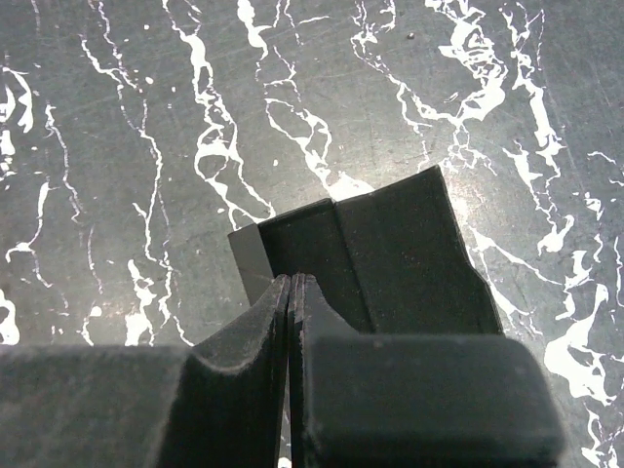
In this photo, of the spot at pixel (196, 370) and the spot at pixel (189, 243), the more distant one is the spot at pixel (189, 243).
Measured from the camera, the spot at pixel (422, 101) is 19.7 cm away.
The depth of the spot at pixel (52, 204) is 21.7 cm.
